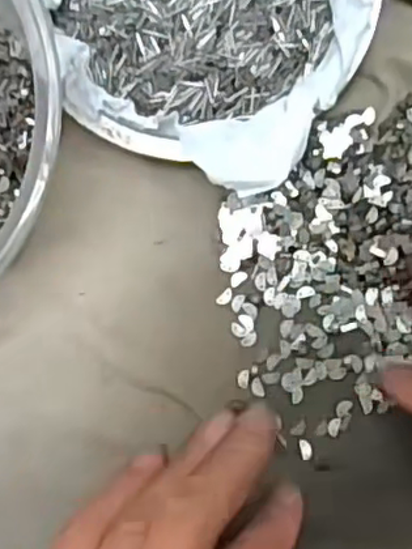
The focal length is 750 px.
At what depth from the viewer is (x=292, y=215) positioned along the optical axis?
25.8cm

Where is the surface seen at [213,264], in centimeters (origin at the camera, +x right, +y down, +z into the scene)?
(0.3, -0.4, 26.3)

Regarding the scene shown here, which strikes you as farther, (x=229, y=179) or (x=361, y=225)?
(x=361, y=225)

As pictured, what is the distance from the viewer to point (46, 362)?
0.27m

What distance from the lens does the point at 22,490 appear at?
0.27 meters

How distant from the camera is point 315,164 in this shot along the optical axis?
256 millimetres

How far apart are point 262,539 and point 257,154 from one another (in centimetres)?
11.5

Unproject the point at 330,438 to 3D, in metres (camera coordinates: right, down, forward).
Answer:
(0.043, 0.056, 0.261)

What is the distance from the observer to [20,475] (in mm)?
269

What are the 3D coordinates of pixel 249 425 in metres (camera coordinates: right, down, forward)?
(0.014, 0.049, 0.250)

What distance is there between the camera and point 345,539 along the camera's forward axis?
0.834ft

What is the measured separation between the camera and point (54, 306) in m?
0.27

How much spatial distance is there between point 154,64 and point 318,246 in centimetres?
8.8

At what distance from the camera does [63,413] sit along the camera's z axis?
0.27m

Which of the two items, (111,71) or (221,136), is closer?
(221,136)

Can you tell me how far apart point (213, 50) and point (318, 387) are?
0.12 meters

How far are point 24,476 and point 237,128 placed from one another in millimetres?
143

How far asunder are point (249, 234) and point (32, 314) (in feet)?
0.27

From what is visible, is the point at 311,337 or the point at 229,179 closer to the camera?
the point at 229,179

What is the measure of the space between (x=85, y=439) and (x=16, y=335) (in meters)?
0.04

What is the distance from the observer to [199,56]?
262 mm
